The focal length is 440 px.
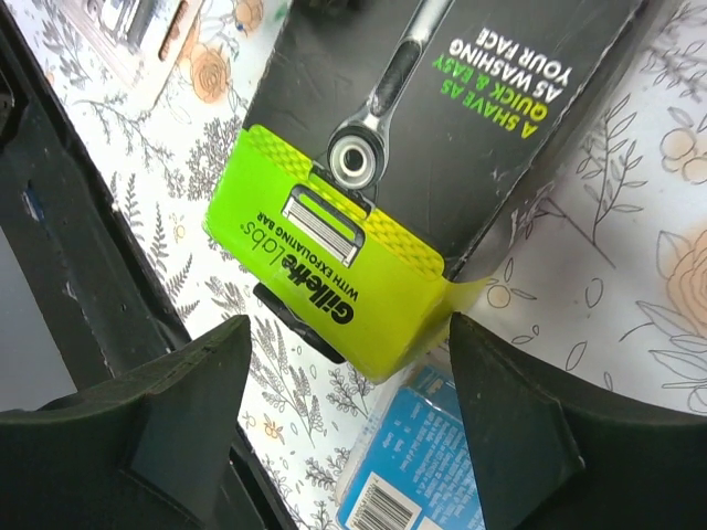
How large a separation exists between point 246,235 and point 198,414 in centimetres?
7.9

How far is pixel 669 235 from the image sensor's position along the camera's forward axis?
0.142 m

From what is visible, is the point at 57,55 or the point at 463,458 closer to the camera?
the point at 463,458

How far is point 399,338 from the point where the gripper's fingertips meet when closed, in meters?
0.020

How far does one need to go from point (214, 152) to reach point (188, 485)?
189mm

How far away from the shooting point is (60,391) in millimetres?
357

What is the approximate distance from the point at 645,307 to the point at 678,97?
69mm

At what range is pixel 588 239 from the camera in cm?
15.4

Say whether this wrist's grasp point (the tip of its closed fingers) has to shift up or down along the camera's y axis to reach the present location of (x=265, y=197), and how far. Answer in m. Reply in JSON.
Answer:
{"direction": "up", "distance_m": 0.046}

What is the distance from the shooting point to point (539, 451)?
7.8 cm

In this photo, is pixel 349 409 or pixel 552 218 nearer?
pixel 552 218

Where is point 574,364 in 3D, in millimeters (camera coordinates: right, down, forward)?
(82, 35, 160)

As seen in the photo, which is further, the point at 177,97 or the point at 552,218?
the point at 177,97

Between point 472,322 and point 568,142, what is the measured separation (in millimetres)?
58

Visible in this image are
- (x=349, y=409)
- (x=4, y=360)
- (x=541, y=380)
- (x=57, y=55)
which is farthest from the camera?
(x=4, y=360)

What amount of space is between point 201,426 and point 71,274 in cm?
29.2

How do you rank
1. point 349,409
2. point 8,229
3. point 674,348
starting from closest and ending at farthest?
point 674,348
point 349,409
point 8,229

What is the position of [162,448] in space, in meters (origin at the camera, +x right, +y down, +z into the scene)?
(-0.036, 0.034, 0.081)

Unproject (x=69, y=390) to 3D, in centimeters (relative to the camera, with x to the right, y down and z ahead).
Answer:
(-23.2, 9.8, 34.9)

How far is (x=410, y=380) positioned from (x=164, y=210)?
0.185m

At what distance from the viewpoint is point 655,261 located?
14.5cm

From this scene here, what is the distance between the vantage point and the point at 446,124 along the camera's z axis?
0.399ft

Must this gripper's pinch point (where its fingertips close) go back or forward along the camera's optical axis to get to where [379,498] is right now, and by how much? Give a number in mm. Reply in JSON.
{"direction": "forward", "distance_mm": 33}

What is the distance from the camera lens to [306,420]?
0.747 feet

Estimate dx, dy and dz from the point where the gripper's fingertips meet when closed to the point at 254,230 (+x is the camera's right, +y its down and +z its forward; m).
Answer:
(-0.035, -0.034, 0.012)

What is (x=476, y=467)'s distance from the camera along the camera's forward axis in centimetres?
11.8

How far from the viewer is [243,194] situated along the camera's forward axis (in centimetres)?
16.2
